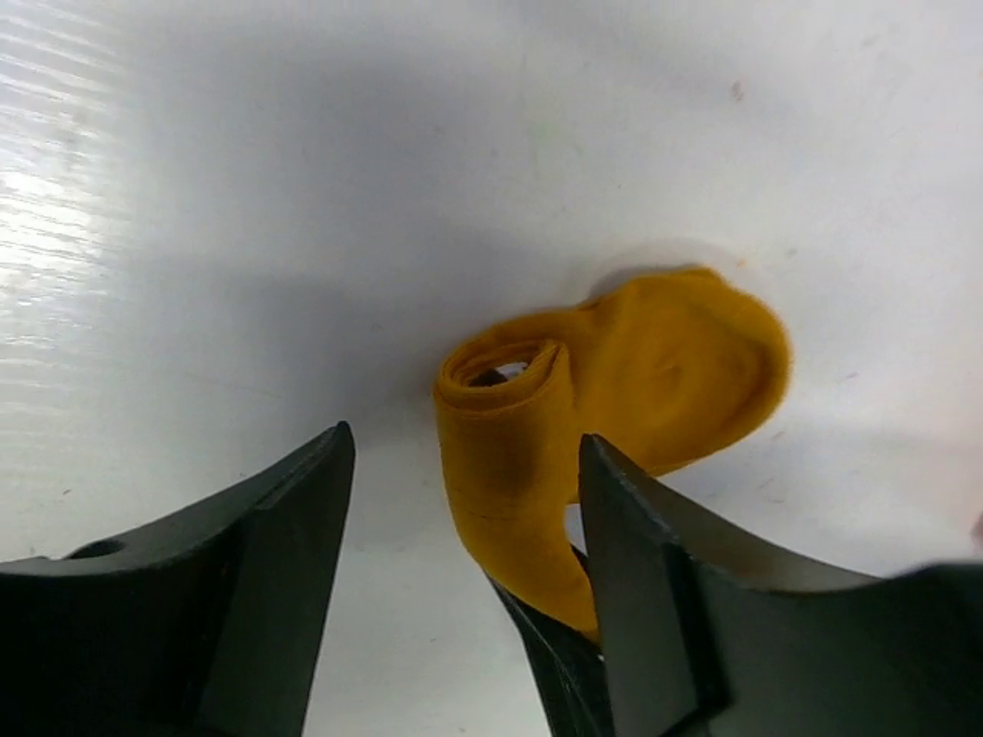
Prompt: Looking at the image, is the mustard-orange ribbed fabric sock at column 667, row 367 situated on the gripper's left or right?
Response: To center on the mustard-orange ribbed fabric sock at column 667, row 367, the arm must translate right.

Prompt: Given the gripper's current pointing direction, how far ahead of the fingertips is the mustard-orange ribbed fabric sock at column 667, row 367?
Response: Only counting the approach direction, the mustard-orange ribbed fabric sock at column 667, row 367 is forward of the fingertip plane by 5.0 cm.

